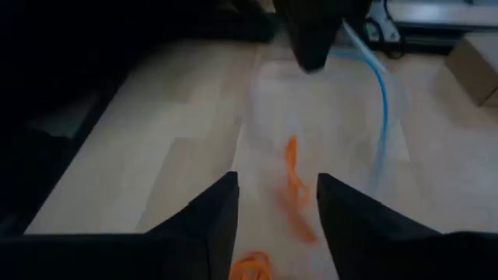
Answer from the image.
Determine whether the small tan box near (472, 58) is positioned to the right of the gripper in the frame.

Yes.

Along the gripper frame's vertical axis, how far is the small tan box from where the gripper points? In cm, please.

4.1 centimetres up.

